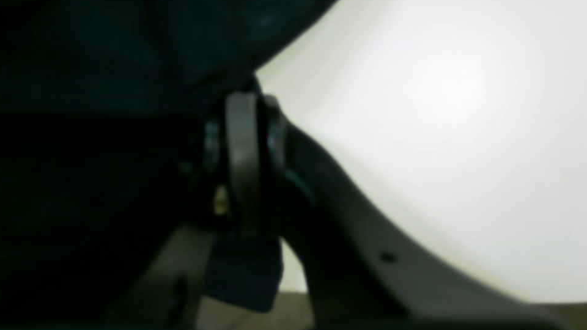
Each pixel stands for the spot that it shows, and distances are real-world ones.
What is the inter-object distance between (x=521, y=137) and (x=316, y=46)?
0.103 m

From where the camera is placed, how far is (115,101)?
0.129 meters

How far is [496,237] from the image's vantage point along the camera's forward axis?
179 mm

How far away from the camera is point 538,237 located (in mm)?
180

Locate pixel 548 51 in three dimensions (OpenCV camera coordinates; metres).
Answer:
(0.108, -0.049, 0.152)

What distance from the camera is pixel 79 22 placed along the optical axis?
0.397 feet

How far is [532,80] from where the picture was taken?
0.511 ft

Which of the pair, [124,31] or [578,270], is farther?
[578,270]

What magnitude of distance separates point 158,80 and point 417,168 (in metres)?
0.123

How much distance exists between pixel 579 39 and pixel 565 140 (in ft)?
0.145

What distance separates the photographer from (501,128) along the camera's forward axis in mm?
162

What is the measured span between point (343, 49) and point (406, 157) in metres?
0.059

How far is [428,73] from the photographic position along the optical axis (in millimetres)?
152

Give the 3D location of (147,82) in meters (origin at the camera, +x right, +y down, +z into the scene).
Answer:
(-0.059, -0.033, 0.128)

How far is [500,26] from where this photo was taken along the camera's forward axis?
0.148 metres

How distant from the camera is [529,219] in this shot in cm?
17.7

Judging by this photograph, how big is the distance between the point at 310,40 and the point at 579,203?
150mm

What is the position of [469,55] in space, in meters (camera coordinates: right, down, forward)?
(0.075, -0.048, 0.151)

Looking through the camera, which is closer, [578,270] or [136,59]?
[136,59]

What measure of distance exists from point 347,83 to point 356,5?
0.033 metres
